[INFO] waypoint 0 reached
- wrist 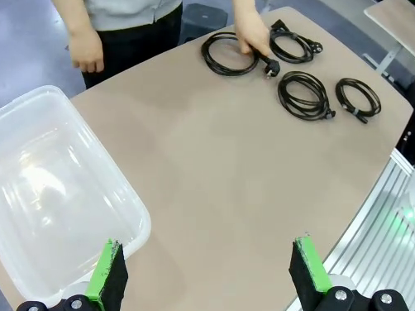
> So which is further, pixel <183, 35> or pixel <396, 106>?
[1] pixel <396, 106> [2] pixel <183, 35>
[2]
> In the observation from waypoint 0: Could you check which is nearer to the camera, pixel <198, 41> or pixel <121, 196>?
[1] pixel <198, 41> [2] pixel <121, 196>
[2]
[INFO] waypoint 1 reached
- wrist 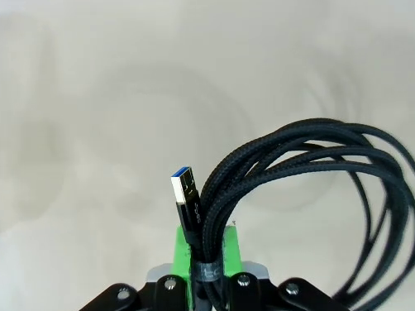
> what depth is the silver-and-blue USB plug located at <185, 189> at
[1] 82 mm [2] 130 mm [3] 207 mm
[2]
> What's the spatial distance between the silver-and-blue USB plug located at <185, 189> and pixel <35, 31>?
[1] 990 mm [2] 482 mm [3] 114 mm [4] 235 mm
[4]
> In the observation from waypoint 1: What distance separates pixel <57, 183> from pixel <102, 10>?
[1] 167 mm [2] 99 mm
[1]
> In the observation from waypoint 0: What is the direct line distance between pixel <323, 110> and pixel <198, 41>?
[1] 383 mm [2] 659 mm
[1]
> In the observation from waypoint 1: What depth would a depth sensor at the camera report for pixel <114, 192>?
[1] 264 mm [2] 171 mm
[1]
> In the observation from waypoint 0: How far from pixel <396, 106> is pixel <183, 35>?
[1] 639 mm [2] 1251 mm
[2]
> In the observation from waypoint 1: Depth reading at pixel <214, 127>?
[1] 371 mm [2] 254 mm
[2]
